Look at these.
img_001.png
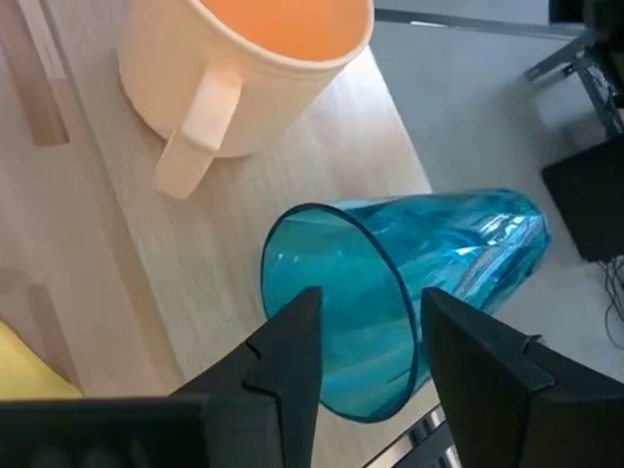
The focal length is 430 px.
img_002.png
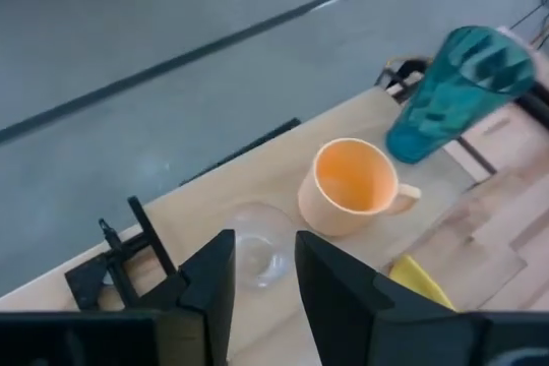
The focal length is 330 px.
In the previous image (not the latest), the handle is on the left.
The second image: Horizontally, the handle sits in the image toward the right.
